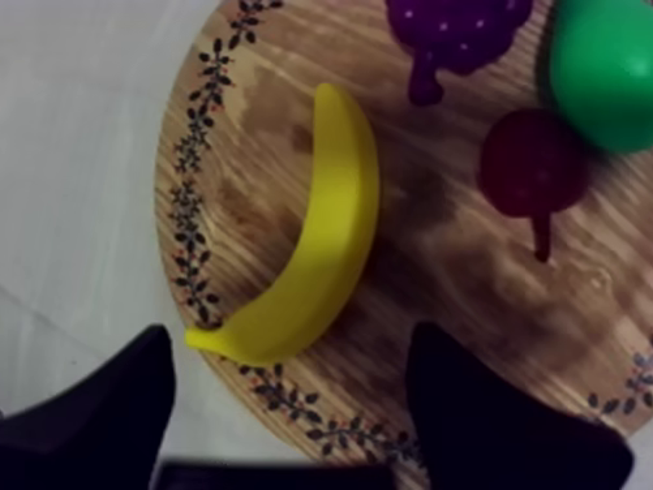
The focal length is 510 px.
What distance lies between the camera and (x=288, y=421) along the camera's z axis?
25.3 centimetres

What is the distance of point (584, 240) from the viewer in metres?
0.21

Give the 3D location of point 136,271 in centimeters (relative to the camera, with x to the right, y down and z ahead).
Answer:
(-11.5, 1.6, 29.1)

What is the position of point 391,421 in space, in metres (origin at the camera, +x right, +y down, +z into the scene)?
(0.033, 0.087, 0.239)

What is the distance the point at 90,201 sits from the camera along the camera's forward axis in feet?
0.99

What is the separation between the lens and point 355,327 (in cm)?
24.9

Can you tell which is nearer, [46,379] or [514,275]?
[514,275]

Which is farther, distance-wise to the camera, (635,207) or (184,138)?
(184,138)

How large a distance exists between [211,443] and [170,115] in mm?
192

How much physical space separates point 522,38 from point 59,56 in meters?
0.30

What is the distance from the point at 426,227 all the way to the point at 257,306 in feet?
0.29

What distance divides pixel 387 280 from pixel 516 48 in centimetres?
13.0

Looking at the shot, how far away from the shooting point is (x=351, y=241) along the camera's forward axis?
21.5 centimetres

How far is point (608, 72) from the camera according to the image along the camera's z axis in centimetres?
15.8

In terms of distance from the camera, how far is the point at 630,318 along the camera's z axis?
0.20m

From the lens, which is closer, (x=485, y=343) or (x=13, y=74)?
(x=485, y=343)

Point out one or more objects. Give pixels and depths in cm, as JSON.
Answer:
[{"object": "small red fruit", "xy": [533, 158], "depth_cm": 18.0}, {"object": "green pear", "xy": [618, 71], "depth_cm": 15.5}, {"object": "banana", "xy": [334, 227], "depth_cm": 21.5}, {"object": "wooden board", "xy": [485, 306], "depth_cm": 22.9}]

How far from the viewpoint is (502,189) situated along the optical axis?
19.2 cm
